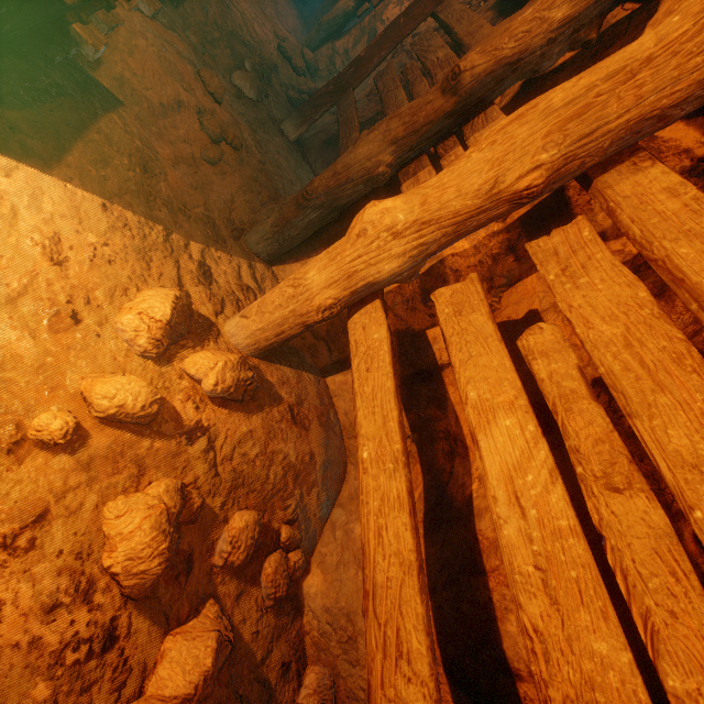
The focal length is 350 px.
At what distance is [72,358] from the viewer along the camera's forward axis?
5.20ft

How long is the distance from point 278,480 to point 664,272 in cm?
210

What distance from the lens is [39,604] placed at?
1.16 m

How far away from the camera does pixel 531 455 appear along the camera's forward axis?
1.19 meters

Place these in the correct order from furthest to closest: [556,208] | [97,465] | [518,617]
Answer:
[556,208]
[97,465]
[518,617]

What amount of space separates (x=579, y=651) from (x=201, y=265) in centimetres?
270

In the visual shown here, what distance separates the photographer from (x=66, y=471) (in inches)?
54.7

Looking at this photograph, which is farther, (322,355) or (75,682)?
(322,355)

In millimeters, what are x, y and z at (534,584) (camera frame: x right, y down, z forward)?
(529, 676, 1023)

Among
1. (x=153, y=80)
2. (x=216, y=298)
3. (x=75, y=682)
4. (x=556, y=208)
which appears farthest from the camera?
(x=153, y=80)

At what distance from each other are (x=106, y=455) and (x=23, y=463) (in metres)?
0.28

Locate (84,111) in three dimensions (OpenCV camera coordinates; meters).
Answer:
(-1.56, -1.40, 2.05)

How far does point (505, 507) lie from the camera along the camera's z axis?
116cm

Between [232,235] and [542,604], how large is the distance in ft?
10.1

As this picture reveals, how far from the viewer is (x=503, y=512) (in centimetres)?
116

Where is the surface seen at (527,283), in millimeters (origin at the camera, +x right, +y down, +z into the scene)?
(1083, -424, 2172)

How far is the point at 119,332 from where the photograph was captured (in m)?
1.78

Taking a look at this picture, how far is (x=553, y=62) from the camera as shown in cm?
216

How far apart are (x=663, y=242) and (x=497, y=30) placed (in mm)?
1799

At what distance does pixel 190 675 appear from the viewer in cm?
132

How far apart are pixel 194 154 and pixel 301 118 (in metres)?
2.27

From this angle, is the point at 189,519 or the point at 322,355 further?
the point at 322,355

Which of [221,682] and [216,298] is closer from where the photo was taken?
[221,682]
